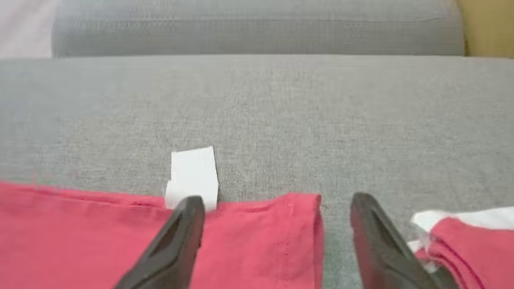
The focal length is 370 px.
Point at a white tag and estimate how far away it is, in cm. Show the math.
Location: (193, 173)
Endpoints: (169, 176), (218, 179)
Size in the image = sqrt((218 - 169)**2 + (179 - 176)**2) = 49 px
Physical size ~ 2.7 cm
Distance = focal length * physical size / size in the image = 370 * 2.7 / 49 = 20.4 cm
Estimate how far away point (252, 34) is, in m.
0.445
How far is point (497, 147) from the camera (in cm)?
23.3
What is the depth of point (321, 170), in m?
0.214
